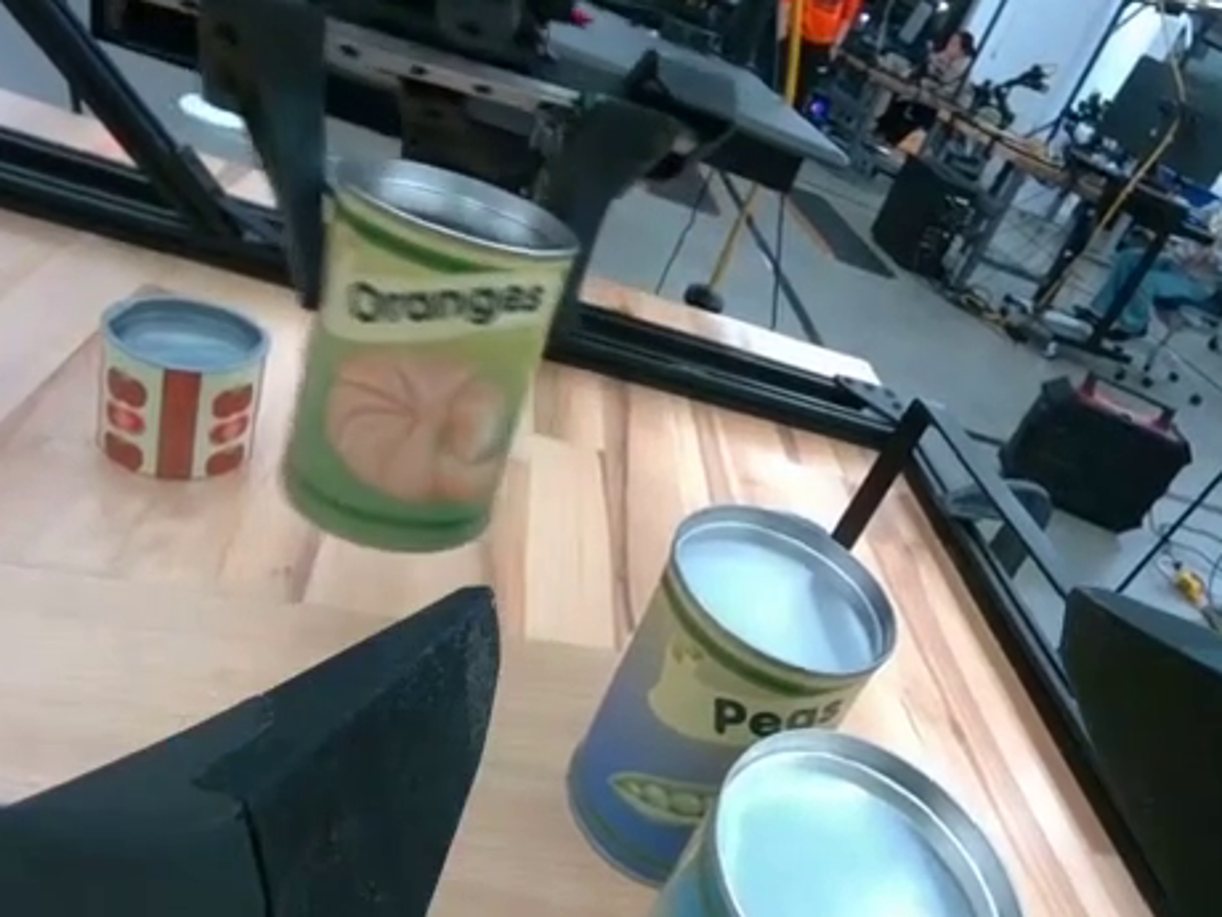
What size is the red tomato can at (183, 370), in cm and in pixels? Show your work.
True span ≈ 8.2 cm
Endpoints: (176, 478), (188, 297)
Span in the image = sqrt((188 - 176)^2 + (478 - 297)^2) = 181 px
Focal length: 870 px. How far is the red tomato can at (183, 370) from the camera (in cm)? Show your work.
Depth = focal length * true span / span in the image = 870 * 8.2 / 181 = 39.4 cm
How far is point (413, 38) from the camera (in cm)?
26.7
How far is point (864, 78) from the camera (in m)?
4.691
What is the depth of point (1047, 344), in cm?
433.9
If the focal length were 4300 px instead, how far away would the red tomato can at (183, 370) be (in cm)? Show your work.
Depth = focal length * true span / span in the image = 4300 * 8.2 / 181 = 194.8 cm
